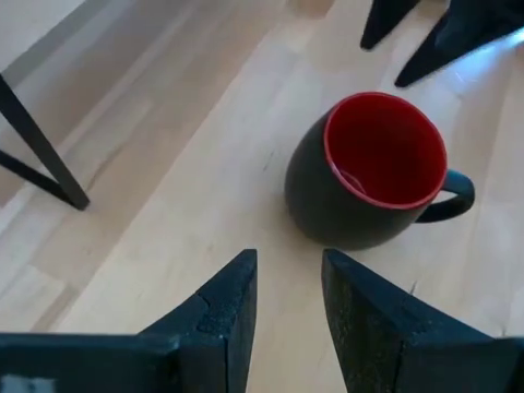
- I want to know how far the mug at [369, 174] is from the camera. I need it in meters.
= 0.298
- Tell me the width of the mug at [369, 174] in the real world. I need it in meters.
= 0.113
